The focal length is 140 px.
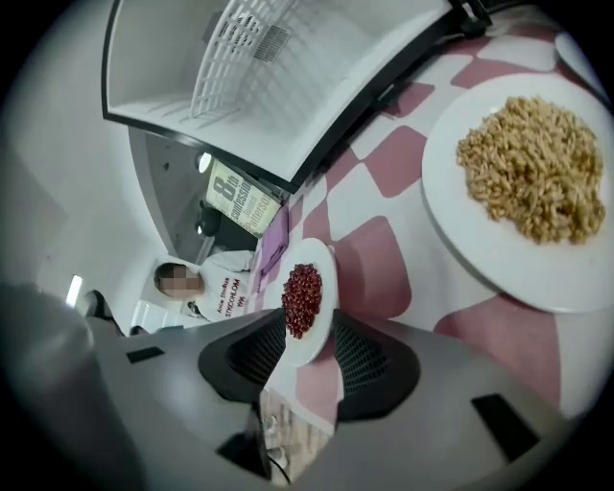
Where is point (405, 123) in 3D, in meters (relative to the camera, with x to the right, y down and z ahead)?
(0.108, -0.132, 0.116)

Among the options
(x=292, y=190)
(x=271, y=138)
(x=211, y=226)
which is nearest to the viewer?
(x=271, y=138)

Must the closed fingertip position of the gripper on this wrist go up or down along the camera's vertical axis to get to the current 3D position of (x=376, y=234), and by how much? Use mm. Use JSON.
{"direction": "up", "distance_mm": 59}

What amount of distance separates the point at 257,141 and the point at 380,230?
21.6cm

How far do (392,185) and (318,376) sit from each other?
0.640ft

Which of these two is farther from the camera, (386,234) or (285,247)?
(285,247)

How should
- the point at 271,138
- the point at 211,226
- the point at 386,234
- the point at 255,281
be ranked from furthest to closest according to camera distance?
the point at 211,226, the point at 255,281, the point at 271,138, the point at 386,234

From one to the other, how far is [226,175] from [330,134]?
0.333 m

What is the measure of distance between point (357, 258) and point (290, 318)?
0.315ft

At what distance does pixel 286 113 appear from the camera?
0.540 ft

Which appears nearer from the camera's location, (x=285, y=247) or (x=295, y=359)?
(x=295, y=359)

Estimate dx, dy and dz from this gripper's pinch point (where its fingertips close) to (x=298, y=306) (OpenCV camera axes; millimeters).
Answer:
(-2, 13, 34)

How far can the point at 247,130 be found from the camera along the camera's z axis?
180 millimetres

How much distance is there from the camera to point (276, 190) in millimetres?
404

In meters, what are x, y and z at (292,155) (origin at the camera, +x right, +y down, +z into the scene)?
(-0.025, -0.138, 0.213)

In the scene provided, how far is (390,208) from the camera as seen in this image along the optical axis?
0.371 ft

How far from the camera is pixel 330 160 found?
0.248m

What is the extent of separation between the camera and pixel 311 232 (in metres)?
0.222

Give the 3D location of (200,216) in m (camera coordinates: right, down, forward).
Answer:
(-0.747, -0.178, 0.877)

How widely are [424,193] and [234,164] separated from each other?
0.264 metres

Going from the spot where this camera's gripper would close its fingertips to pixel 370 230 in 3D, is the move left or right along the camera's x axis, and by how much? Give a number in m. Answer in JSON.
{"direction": "right", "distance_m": 0.064}

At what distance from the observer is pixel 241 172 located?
1.221 feet

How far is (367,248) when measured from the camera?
122 millimetres

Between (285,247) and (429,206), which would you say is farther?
(285,247)

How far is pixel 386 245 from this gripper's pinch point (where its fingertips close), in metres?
0.085

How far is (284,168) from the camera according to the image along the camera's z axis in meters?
0.229

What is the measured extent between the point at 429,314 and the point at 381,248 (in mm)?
59
